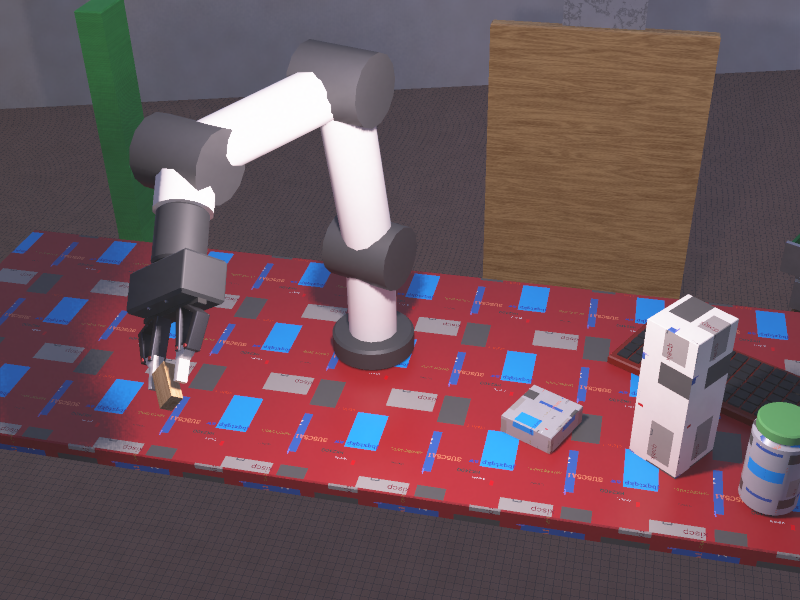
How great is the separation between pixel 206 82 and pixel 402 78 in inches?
35.16

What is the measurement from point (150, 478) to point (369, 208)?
1540mm

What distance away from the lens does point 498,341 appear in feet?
5.049

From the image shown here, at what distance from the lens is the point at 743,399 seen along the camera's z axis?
54.78 inches

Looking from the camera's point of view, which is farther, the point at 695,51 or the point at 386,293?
the point at 695,51

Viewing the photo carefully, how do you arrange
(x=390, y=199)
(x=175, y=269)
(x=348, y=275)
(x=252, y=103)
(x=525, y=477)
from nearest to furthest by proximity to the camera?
(x=175, y=269) < (x=252, y=103) < (x=525, y=477) < (x=348, y=275) < (x=390, y=199)

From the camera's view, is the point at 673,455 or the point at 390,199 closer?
the point at 673,455

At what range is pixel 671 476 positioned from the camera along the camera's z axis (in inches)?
50.85

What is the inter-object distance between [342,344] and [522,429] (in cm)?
30.1

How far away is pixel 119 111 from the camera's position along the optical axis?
2938 mm

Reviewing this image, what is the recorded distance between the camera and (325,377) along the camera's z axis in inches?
58.07

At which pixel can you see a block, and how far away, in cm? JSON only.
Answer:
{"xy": [167, 386], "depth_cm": 110.2}

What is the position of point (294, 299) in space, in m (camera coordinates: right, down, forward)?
(-0.169, -0.001, 1.644)

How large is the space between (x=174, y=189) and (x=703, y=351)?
0.635m

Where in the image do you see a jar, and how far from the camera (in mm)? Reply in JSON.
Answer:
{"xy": [773, 460], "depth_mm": 1184}

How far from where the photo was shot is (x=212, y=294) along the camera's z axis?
112.1cm

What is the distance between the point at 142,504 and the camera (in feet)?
8.411

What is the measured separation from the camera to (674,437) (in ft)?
4.135

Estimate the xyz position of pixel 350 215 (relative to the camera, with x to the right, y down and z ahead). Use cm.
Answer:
(-6.5, -11.2, 135.4)
